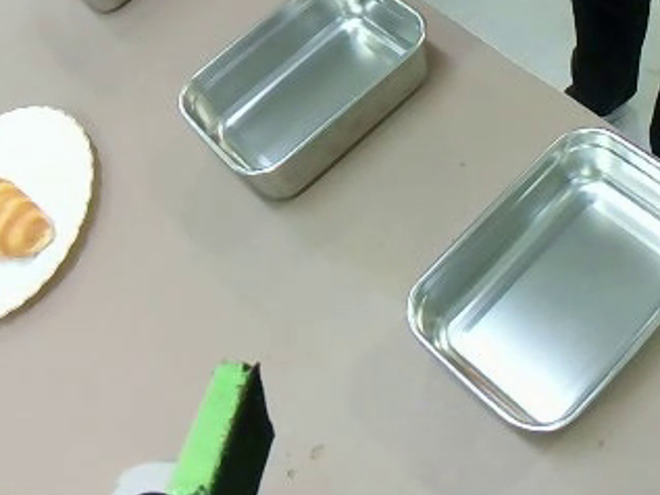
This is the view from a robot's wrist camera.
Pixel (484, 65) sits 58 cm from the camera.
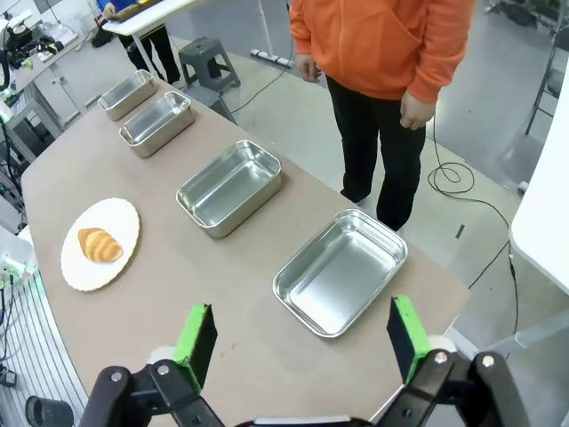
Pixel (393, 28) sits 56 cm from the camera.
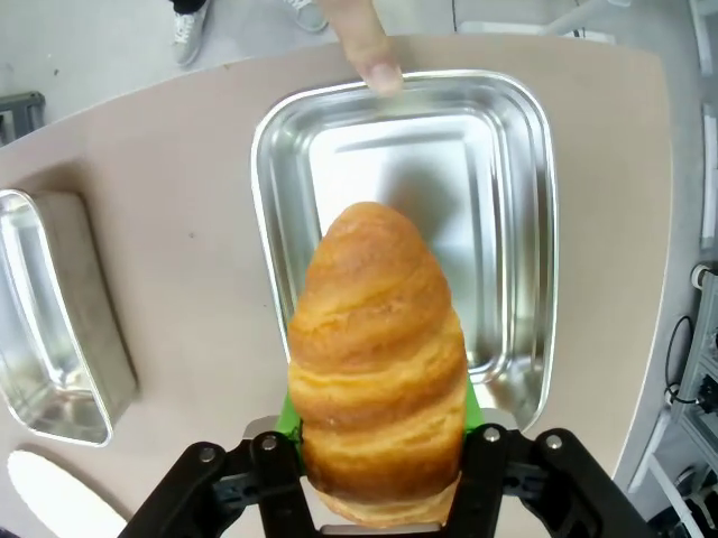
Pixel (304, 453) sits 11 cm from the camera.
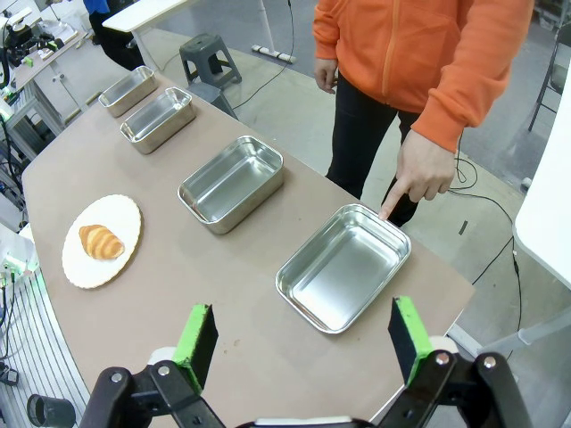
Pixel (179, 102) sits 78 cm from the camera.
